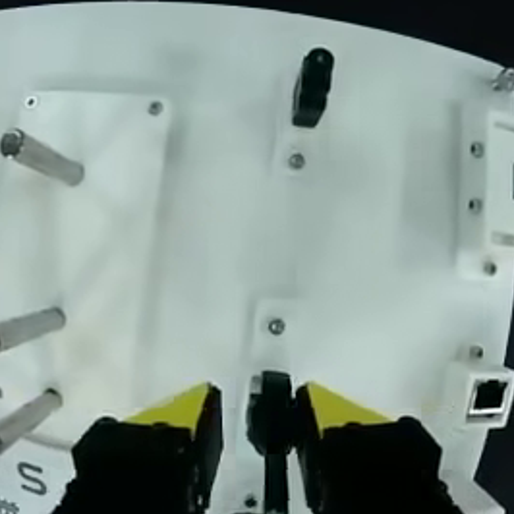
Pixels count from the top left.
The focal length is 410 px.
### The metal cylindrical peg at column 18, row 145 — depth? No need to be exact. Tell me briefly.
Approximately 0.09 meters.

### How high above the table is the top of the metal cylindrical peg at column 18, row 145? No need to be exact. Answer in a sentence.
Its top is 0.05 meters up.

